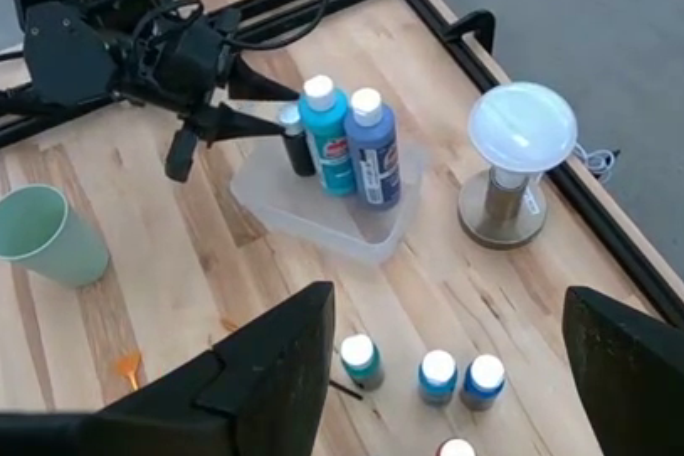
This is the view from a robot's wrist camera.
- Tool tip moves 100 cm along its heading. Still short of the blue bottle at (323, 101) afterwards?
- no
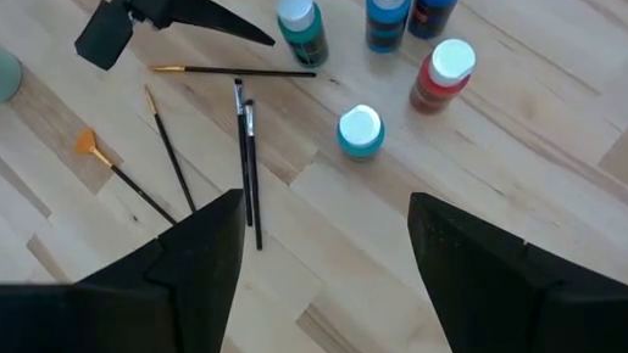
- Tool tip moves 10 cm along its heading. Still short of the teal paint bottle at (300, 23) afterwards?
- yes
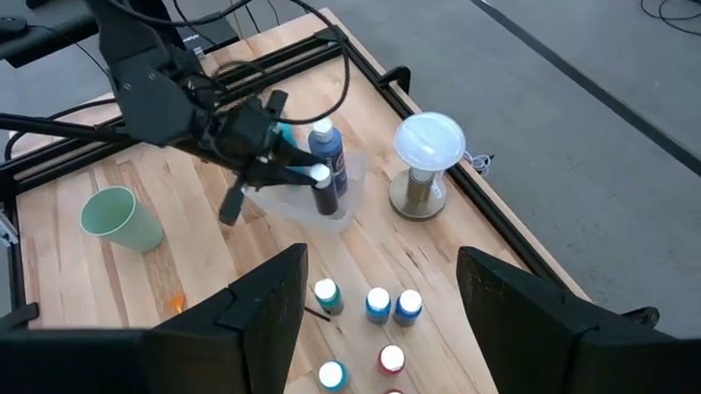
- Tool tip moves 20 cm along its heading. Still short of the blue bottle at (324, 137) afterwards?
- yes
